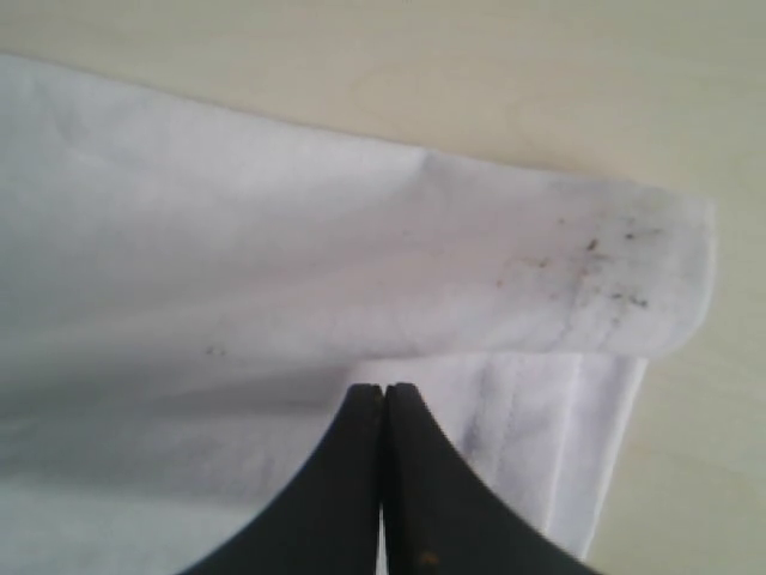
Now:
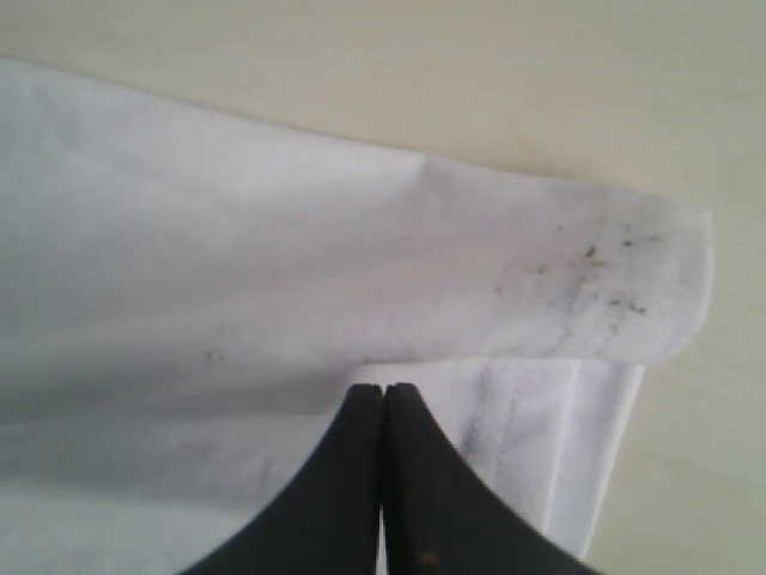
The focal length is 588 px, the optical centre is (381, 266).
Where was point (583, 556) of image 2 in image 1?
[584, 555]
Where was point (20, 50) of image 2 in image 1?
[19, 46]
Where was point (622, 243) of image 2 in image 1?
[625, 236]
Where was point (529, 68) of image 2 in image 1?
[530, 62]
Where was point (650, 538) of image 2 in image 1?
[652, 533]
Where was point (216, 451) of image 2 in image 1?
[216, 447]
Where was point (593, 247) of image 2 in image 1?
[594, 240]
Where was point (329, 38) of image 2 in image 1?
[329, 32]
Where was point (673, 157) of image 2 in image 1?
[675, 150]
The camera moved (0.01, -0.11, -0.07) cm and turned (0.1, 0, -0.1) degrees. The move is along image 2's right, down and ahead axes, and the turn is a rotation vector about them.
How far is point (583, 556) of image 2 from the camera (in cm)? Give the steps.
Same point in image 1: (584, 555)
Lens distortion: small
Without the rotation = (584, 555) rotated by (-0.1, 0, 0.1) degrees = (584, 557)
Parallax in x = 584 - 583 = 1 px, too small to triangulate
Depth: about 14.3 cm
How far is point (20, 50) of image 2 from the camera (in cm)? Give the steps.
Same point in image 1: (19, 46)
Lens distortion: small
Without the rotation = (19, 46) rotated by (-0.1, 0, 0.1) degrees = (20, 47)
Parallax in y = 47 - 50 = -3 px, too small to triangulate
Depth: about 15.9 cm
